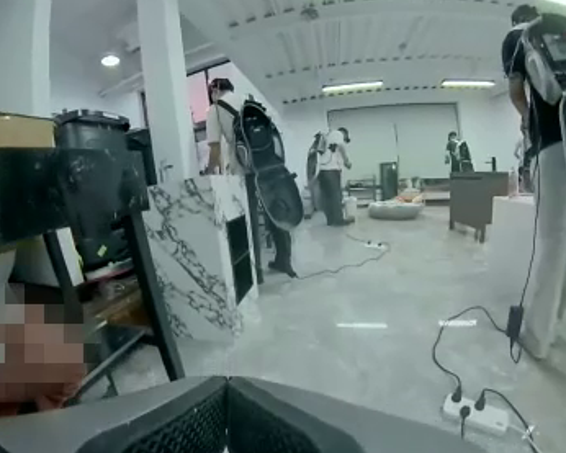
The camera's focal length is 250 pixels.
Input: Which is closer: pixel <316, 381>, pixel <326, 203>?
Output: Pixel <316, 381>
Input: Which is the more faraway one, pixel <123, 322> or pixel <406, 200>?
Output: Pixel <406, 200>
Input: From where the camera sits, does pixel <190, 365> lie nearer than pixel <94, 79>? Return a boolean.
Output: True
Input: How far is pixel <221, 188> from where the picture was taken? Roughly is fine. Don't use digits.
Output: One thousand sixty-eight millimetres
